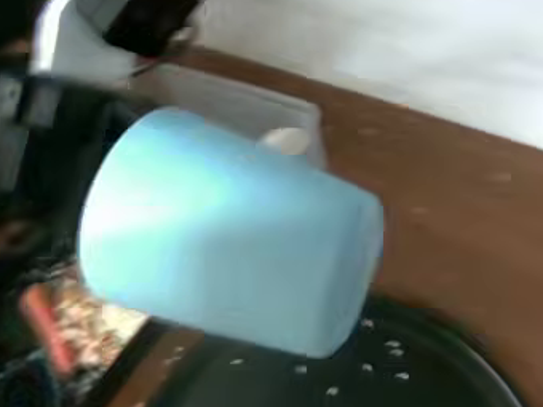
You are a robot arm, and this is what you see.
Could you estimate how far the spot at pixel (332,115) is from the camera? 706 mm
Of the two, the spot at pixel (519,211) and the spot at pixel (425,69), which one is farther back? The spot at pixel (425,69)
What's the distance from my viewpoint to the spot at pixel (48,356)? 577 mm
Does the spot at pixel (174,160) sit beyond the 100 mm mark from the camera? Yes
